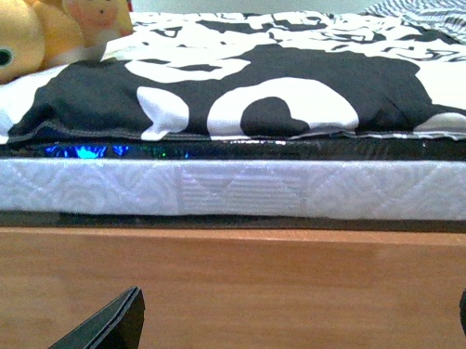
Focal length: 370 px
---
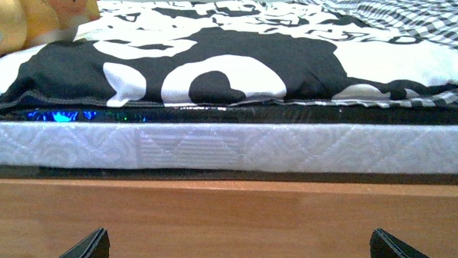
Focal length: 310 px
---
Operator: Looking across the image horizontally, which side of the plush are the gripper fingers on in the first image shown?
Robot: right
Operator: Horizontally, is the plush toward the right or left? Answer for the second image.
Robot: left
